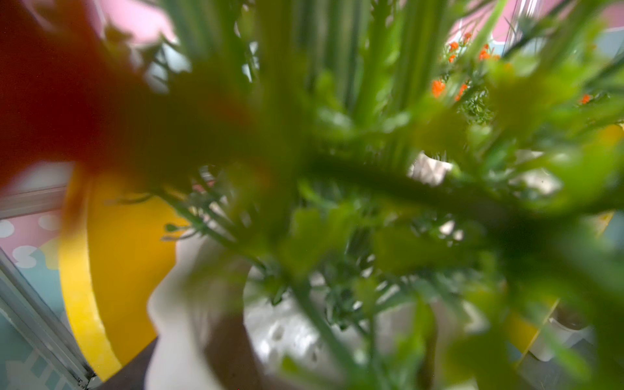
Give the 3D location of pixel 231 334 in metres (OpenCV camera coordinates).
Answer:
(-0.026, 0.043, 0.068)

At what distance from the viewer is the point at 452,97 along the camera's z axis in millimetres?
50

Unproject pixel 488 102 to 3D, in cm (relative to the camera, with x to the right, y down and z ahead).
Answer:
(3.9, -1.8, 5.0)

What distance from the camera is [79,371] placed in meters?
0.51

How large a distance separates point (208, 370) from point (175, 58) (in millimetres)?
73

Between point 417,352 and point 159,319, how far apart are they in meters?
0.08

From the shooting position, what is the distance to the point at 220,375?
0.06m

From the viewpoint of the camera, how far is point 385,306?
6.9cm

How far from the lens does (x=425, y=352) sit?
0.07 m

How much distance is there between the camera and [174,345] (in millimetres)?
58

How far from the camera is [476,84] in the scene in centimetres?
4.9

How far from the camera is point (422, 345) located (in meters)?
0.07

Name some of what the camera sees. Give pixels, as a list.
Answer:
- white pot (287, 331)
